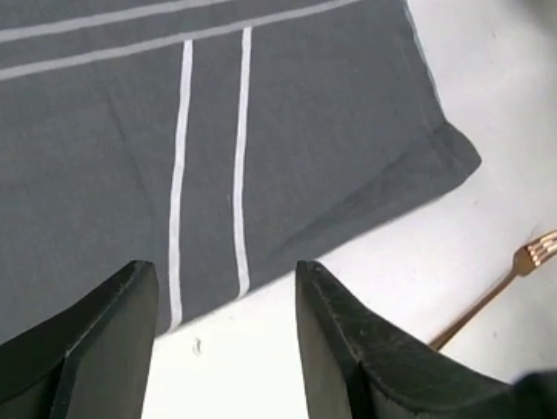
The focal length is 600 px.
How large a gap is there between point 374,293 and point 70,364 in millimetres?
376

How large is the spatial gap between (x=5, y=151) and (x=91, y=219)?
59 mm

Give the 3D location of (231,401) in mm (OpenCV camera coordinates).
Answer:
(-29, 119, 373)

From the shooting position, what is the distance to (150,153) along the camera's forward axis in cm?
36.3

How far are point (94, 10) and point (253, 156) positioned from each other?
0.13 m

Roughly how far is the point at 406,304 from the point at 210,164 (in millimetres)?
187

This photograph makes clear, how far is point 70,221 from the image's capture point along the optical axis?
0.33 m

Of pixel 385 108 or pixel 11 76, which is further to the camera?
pixel 385 108

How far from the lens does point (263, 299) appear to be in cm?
39.4

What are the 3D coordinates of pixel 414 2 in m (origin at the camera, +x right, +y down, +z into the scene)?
(0.113, -0.173, 0.507)

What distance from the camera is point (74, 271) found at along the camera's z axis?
33.1 centimetres

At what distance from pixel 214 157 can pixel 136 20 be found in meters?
0.10

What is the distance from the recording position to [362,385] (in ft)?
0.24

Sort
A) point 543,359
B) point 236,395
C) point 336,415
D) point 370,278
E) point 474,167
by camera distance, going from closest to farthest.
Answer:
point 336,415 < point 236,395 < point 370,278 < point 474,167 < point 543,359

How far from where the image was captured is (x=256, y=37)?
413mm

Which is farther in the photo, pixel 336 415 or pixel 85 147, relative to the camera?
pixel 85 147

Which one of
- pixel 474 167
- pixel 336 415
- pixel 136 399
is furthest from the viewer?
pixel 474 167

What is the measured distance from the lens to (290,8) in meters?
0.43

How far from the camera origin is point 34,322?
316 mm

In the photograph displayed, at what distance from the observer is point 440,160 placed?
49.2 cm

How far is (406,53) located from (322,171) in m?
0.14

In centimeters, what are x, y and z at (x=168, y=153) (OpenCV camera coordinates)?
(-6.8, -3.5, 36.9)

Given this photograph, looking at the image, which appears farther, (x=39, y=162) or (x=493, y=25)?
(x=493, y=25)
